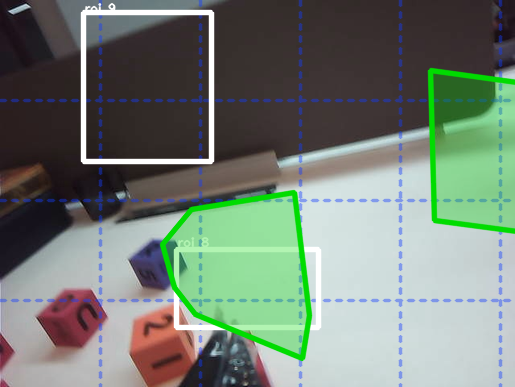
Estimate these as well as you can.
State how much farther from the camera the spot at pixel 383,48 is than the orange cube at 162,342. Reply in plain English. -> Measured from the camera, the spot at pixel 383,48 sits behind the orange cube at 162,342 by 29.3 cm.
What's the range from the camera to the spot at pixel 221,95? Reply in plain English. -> The spot at pixel 221,95 is at a depth of 74.2 cm.
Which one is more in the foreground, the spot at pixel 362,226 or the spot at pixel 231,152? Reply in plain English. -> Between the spot at pixel 362,226 and the spot at pixel 231,152, the one closer to the camera is the spot at pixel 362,226.
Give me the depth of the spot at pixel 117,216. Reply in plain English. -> The z-distance from the camera to the spot at pixel 117,216 is 84.9 cm.
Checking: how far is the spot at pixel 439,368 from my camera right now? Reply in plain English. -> The distance from the camera to the spot at pixel 439,368 is 30.7 cm.
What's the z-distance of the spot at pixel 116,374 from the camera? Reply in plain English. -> The spot at pixel 116,374 sits 40.5 cm from the camera.
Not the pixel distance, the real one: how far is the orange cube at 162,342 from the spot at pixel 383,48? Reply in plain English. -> The orange cube at 162,342 and the spot at pixel 383,48 sit about 58.8 cm from each other.
